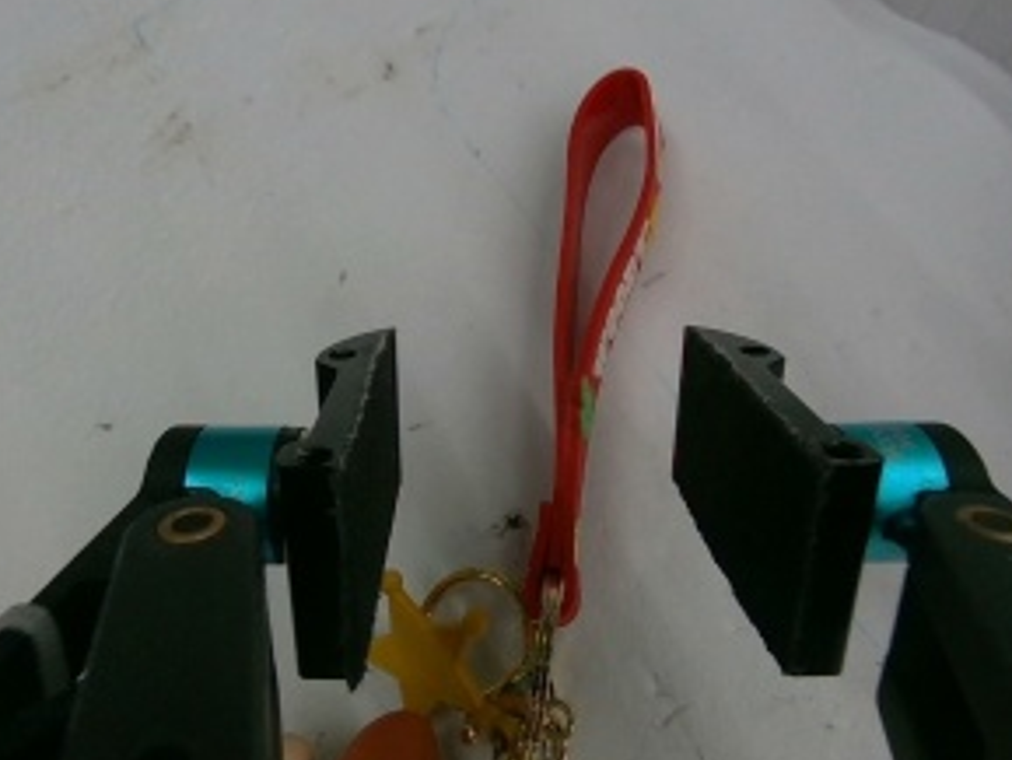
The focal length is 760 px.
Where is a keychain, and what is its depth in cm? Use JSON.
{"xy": [520, 719], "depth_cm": 12.0}
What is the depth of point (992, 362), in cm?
14.0
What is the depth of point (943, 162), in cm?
15.6
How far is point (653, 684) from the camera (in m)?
0.128
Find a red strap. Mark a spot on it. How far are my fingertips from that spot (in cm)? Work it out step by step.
Where the fingertips would meet: at (521, 407), depth ≈ 11.2 cm
Red strap: at (614, 110), depth ≈ 15.8 cm
Ahead = object depth − fingertip depth = 15.8 − 11.2 = 4.6 cm
Right of the fingertips ≈ 2.3 cm
Down from the fingertips ≈ -5.9 cm
Total distance = √(ahead² + right² + down²) = √(4.6² + 2.3² + (-5.9)²) = 7.8 cm
